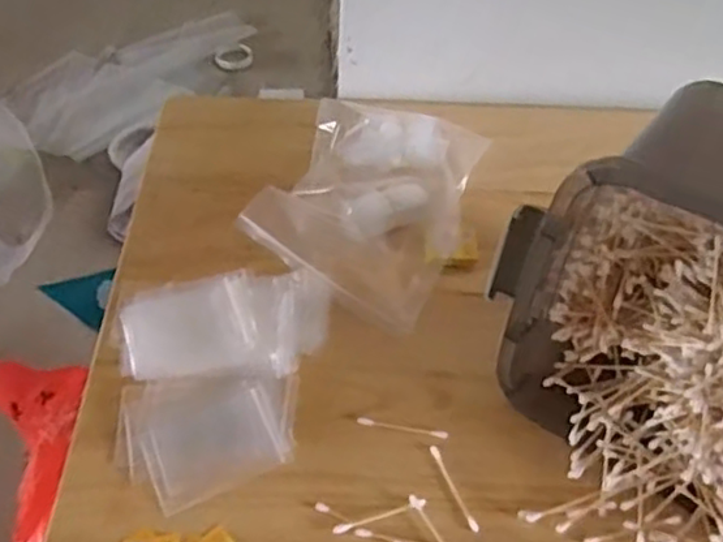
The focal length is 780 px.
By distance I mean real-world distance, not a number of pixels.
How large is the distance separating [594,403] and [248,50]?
1365mm

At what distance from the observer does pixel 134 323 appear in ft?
2.135

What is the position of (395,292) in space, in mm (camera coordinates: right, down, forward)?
(30, 19, 699)

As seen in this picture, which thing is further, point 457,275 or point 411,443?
point 457,275

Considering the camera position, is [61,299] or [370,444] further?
[61,299]

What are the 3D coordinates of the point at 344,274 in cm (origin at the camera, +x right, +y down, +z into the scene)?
(-1.5, 0.3, 70.3)

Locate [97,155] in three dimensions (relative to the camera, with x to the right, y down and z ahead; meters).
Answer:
(-0.517, -0.226, 1.530)

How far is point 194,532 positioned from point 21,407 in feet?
1.472

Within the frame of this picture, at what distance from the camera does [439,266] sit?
28.20 inches

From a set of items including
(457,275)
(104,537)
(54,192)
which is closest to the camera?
(104,537)

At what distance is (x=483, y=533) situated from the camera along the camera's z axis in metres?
0.567

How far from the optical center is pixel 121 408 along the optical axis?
0.615 meters

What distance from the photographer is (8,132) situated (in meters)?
1.339

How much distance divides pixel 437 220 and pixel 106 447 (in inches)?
13.84

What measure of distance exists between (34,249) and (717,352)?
1.160m

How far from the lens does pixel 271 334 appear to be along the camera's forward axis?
63.1 centimetres

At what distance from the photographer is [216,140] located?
79.7 cm

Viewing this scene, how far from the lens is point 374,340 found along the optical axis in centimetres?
66.6

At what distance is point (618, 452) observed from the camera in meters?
0.593

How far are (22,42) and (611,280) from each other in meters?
1.742

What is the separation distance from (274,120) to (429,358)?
0.328m

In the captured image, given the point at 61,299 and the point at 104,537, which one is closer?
the point at 104,537

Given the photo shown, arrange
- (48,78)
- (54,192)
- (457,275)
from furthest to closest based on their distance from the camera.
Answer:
(48,78) > (54,192) > (457,275)
